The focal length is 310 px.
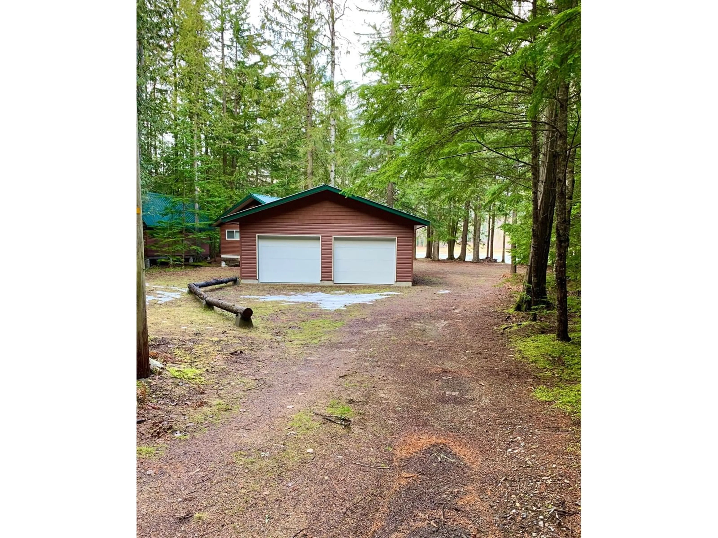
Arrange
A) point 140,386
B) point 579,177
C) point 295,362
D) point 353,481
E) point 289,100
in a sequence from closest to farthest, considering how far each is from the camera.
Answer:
point 353,481 → point 140,386 → point 295,362 → point 579,177 → point 289,100

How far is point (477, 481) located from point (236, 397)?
2.27 metres

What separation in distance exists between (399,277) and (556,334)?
24.6 ft

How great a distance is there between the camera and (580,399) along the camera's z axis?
107 inches

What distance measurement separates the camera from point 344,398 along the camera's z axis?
3002 mm

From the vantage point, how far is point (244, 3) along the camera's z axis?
9859 millimetres

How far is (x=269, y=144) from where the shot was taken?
14656 mm

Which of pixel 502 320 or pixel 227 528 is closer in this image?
pixel 227 528

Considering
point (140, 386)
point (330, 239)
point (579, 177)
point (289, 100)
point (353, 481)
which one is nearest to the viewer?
point (353, 481)

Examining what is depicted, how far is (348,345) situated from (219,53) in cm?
1485

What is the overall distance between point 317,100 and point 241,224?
7066 millimetres

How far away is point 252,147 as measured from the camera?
18.1m

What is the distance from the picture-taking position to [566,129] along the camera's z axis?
403 centimetres

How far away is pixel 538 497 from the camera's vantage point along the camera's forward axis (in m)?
1.69

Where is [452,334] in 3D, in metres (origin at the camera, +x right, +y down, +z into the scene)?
(1.62, 1.13, 5.40)

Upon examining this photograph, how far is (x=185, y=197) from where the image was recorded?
48.6ft

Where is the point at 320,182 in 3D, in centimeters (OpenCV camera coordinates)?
(-213, -479, 1731)

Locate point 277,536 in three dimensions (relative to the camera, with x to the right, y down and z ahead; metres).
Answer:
(-0.38, 1.24, 1.45)

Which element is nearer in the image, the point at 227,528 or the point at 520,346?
the point at 227,528

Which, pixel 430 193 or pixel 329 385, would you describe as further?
pixel 430 193

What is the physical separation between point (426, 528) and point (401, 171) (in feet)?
14.7

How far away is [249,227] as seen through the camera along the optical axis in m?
11.9

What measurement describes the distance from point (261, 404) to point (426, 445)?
1543 mm
